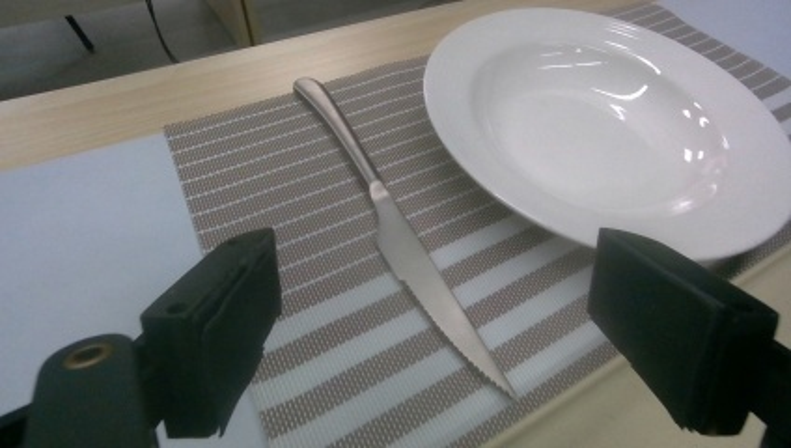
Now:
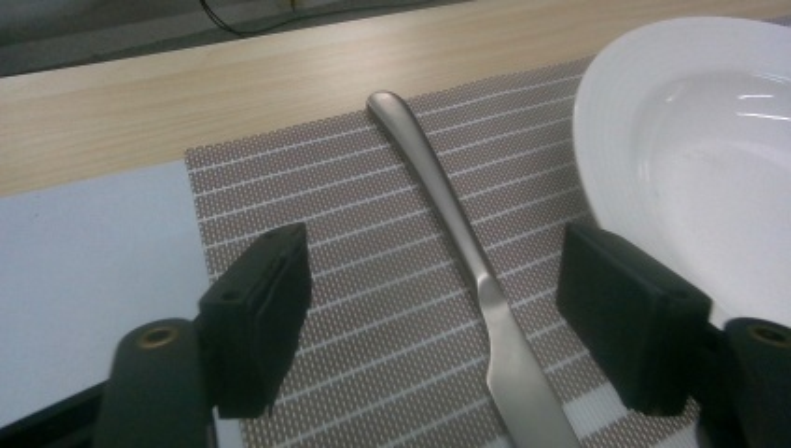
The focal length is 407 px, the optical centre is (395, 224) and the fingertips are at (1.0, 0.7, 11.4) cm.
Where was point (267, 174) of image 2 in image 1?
[224, 136]
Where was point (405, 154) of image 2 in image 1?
[322, 116]
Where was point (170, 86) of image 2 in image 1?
[149, 93]
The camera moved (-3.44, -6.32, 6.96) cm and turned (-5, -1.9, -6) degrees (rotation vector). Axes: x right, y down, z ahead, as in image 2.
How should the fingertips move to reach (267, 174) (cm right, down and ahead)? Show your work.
Match in image 1: (224, 136)
Lens distortion: small
With the camera's turn undone = (224, 136) rotated by (5, 1.9, 6) degrees = (248, 82)
Disparity in y = 82 - 174 = -92 px
Pixels from centre = 82 - 224 = -142 px
Depth = (focal length * move down - pixels from centre * move ahead) / disparity = (407 * (-6.32) - (-142) * 6.96) / (-92) = (-2572.24 - (-988.32)) / (-92) = -1583.92 / (-92) = 17.2 cm
Right of the camera = (x - centre x) * depth / focal length = (267 - 395) * 17.2 / 407 = -5.4 cm
Down from the camera = (y - centre y) * depth / focal length = (174 - 224) * 17.2 / 407 = -2.1 cm
From the fingertips = (right, down, depth) - fingertips = (-5.4, -2.1, 17.2) - (1.0, 0.7, 11.4) = (-6.4, -2.8, 5.8) cm
Between the fingers? no
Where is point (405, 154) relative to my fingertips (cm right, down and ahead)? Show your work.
Match in image 1: (322, 116)
Lens distortion: small
With the camera's turn undone = (322, 116) rotated by (5, 1.9, 6) degrees = (348, 71)
Disparity in y = 71 - 154 = -83 px
Pixels from centre = 71 - 224 = -153 px
Depth = (focal length * move down - pixels from centre * move ahead) / disparity = (407 * (-6.32) - (-153) * 6.96) / (-83) = (-2572.24 - (-1064.88)) / (-83) = -1507.36 / (-83) = 18.2 cm
Right of the camera = (x - centre x) * depth / focal length = (405 - 395) * 18.2 / 407 = 0.4 cm
Down from the camera = (y - centre y) * depth / focal length = (154 - 224) * 18.2 / 407 = -3.1 cm
From the fingertips = (right, down, depth) - fingertips = (0.4, -3.1, 18.2) - (1.0, 0.7, 11.4) = (-0.6, -3.8, 6.8) cm
Between the fingers? no
